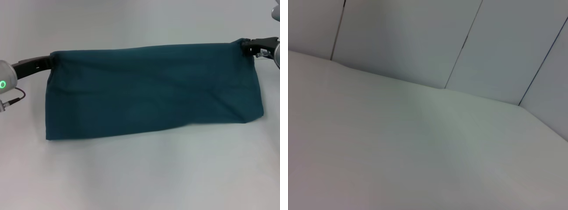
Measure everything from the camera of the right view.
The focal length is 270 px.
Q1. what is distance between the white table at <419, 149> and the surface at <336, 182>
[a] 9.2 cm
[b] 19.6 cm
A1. [b]

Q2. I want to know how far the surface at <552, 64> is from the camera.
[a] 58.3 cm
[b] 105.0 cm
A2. [b]

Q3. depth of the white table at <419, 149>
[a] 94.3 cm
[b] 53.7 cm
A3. [b]

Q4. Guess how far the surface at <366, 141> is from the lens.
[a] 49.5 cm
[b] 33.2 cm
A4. [a]

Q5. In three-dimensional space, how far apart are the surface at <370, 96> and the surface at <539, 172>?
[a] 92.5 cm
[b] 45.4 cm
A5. [b]

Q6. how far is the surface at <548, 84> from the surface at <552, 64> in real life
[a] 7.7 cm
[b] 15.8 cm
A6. [a]

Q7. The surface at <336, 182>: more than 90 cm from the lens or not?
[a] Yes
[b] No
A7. [b]

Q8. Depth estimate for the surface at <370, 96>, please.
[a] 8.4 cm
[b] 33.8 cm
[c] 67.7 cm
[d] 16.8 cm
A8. [c]

